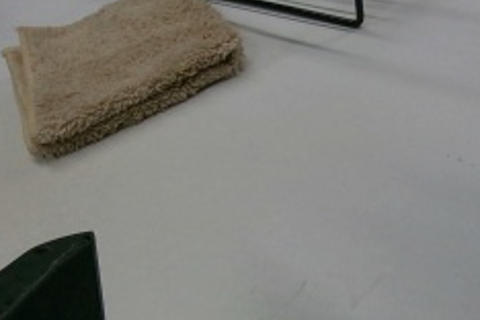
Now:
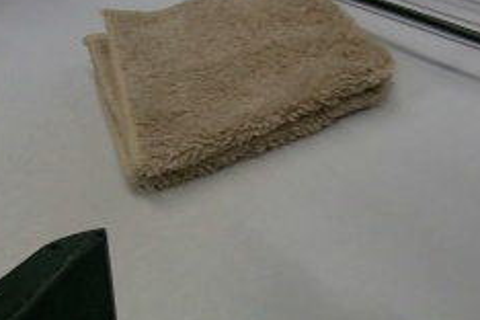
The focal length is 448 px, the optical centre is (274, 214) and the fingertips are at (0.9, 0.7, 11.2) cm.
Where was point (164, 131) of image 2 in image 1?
[56, 108]
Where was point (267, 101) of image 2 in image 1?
[138, 77]
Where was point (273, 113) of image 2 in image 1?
[142, 85]
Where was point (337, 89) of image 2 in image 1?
[192, 61]
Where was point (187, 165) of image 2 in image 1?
[75, 132]
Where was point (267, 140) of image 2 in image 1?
[142, 109]
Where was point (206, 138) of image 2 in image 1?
[87, 109]
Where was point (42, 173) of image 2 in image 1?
out of view
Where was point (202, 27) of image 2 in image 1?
[98, 32]
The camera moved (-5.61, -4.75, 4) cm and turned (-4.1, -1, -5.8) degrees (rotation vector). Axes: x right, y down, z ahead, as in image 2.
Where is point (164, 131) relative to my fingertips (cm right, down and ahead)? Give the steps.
In image 1: (56, 108)
Lens distortion: small
With the camera's turn undone = (56, 108) rotated by (4.1, 1, 5.8) degrees = (75, 53)
Parallax in x = 75 − 164 = -89 px
Pixels from centre = 75 − 274 = -199 px
Depth = (focal length × move right − pixels from centre × move ahead) ÷ parallax = (448 × (-5.61) − (-199) × 4) ÷ (-89) = (-2513.28 − (-796)) ÷ (-89) = -1717.28 ÷ (-89) = 19.3 cm
Right of the camera = (x − centre x) × depth ÷ focal length = (164 − 274) × 19.3 ÷ 448 = -4.7 cm
Down from the camera = (y − centre y) × depth ÷ focal length = (131 − 214) × 19.3 ÷ 448 = -3.6 cm
From the fingertips = (right, down, depth) − fingertips = (-4.7, -3.6, 19.3) − (0.9, 0.7, 11.2) = (-5.6, -4.3, 8.1) cm
Between the fingers? no
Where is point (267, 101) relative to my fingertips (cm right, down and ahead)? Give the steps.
In image 1: (138, 77)
Lens distortion: small
With the camera's turn undone = (138, 77) rotated by (4.1, 1, 5.8) degrees = (160, 29)
Parallax in x = 160 − 267 = -107 px
Pixels from centre = 160 − 274 = -114 px
Depth = (focal length × move right − pixels from centre × move ahead) ÷ parallax = (448 × (-5.61) − (-114) × 4) ÷ (-107) = (-2513.28 − (-456)) ÷ (-107) = -2057.28 ÷ (-107) = 19.2 cm
Right of the camera = (x − centre x) × depth ÷ focal length = (267 − 274) × 19.2 ÷ 448 = -0.3 cm
Down from the camera = (y − centre y) × depth ÷ focal length = (101 − 214) × 19.2 ÷ 448 = -4.8 cm
From the fingertips = (right, down, depth) − fingertips = (-0.3, -4.8, 19.2) − (0.9, 0.7, 11.2) = (-1.2, -5.5, 8.0) cm
Between the fingers? no
